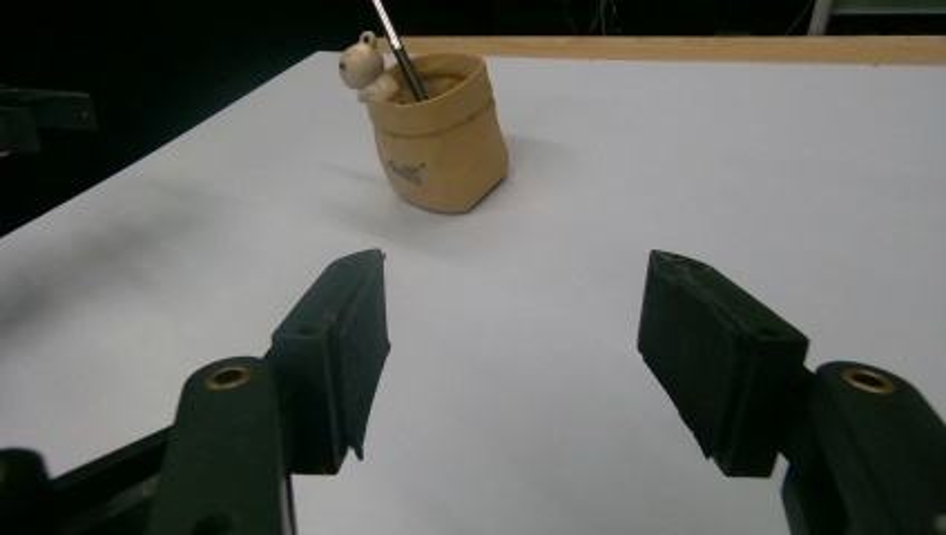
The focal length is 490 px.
For this image, determine the depth of the small tan pouch-like cup @ column 438, row 137. I need it in millimetres. Answer in JSON. Answer: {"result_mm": 269}
Can the hand, opened 200 mm, get around the small tan pouch-like cup @ column 438, row 137? Answer in JSON. Answer: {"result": true}
